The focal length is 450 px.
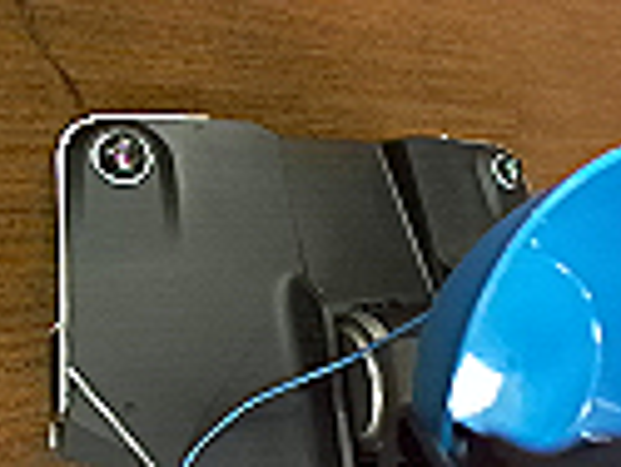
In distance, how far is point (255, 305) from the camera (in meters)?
0.47

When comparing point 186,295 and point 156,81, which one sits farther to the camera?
point 156,81

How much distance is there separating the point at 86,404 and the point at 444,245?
0.44m

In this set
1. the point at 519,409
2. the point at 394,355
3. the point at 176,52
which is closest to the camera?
the point at 519,409

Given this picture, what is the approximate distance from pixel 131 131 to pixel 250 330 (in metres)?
0.24

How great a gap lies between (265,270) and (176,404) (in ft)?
0.50

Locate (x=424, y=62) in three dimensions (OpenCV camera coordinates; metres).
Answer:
(0.224, -0.336, 0.867)

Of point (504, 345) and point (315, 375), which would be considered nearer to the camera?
point (504, 345)

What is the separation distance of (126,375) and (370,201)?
36.8 cm

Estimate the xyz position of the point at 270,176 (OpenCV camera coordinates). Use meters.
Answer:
(-0.045, -0.066, 0.528)

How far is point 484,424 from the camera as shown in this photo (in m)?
0.16

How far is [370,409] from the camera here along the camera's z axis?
1.302ft

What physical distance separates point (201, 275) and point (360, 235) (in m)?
0.22

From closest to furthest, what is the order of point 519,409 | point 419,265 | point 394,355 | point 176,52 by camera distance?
point 519,409, point 394,355, point 419,265, point 176,52

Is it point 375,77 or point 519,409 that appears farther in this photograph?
point 375,77

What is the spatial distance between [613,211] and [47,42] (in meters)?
0.73

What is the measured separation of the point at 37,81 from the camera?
61.5cm

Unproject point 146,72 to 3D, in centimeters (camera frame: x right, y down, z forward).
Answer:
(-24.2, -24.0, 68.7)

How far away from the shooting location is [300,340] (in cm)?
45.6

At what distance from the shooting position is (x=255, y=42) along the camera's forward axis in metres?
0.82

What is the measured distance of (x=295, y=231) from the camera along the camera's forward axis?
511mm

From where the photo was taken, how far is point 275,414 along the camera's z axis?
430 millimetres

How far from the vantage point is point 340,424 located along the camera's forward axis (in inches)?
16.41
